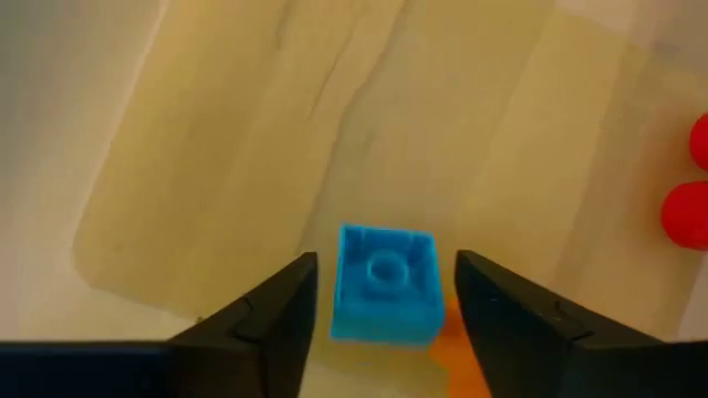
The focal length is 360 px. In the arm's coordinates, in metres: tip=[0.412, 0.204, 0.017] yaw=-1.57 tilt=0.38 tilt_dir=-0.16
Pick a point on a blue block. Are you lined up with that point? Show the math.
Blue block: at (389, 304)
Going straight down, the gripper lands at: (390, 264)
Error right in the picture: about -0.002 m
Error up in the picture: about -0.010 m
Picture right, in the arm's axes = (cos(yaw), sin(yaw)) = (cos(-1.57), sin(-1.57)) = (0.001, -1.000)
Picture up, in the arm's axes = (-sin(yaw), cos(yaw)) = (1.000, 0.001)
Move = error right * picture right + error up * picture up = -0.002 * (0.001, -1.000) + (-0.010) * (1.000, 0.001) = (-0.010, 0.002) m
Goal = tip + move = (0.412, 0.204) + (-0.010, 0.002) = (0.402, 0.206) m
Length of the move = sqrt((-0.010)^2 + 0.002^2) = 0.010 m
Lined up (within 0.02 m)? 0.010 < 0.02, so yes
